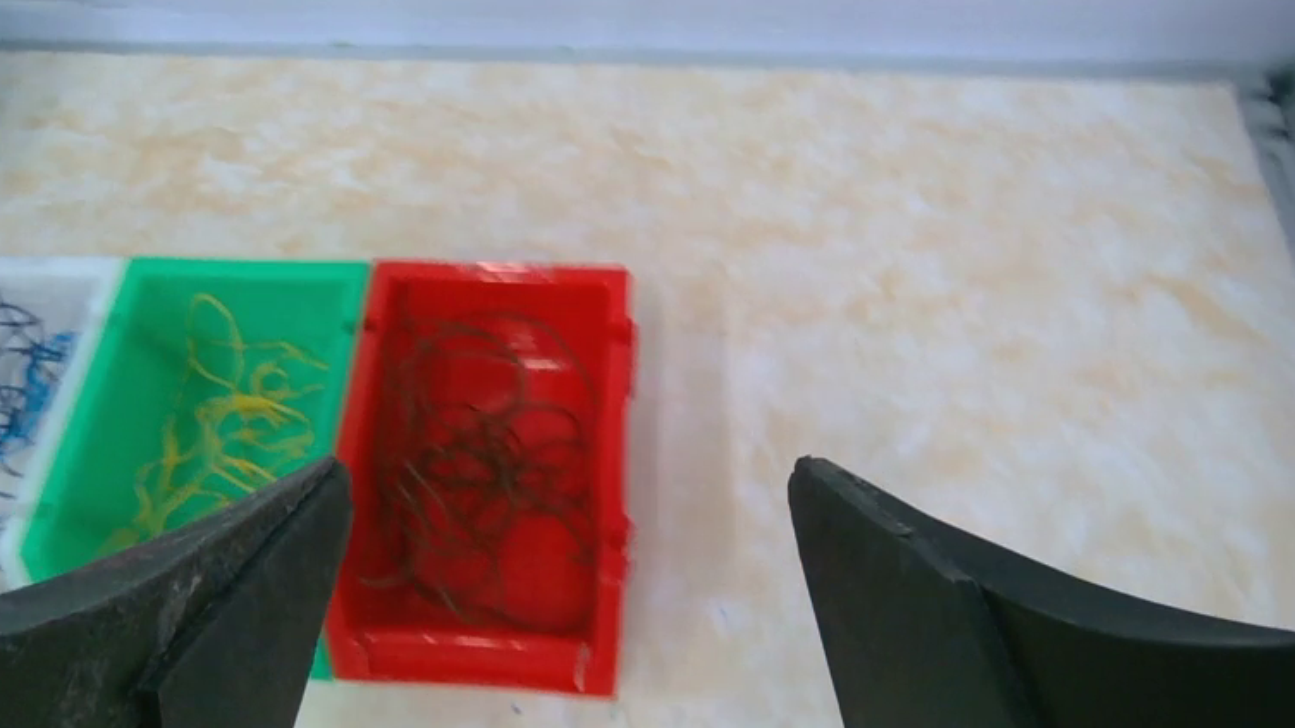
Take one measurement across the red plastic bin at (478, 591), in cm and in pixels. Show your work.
Actual size ≈ 18.1 cm
Edge pixels: (471, 684), (496, 265)
Size in the image = √((496 − 471)² + (684 − 265)²) = 420 px
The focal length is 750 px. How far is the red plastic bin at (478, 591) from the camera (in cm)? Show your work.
Depth = focal length × actual size / size in the image = 750 × 18.1 / 420 = 32.3 cm
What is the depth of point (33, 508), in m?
0.30
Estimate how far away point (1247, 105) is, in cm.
47.1
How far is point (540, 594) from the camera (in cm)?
35.2
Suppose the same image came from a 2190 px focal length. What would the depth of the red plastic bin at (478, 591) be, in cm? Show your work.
Depth = focal length × actual size / size in the image = 2190 × 18.1 / 420 = 94.4 cm
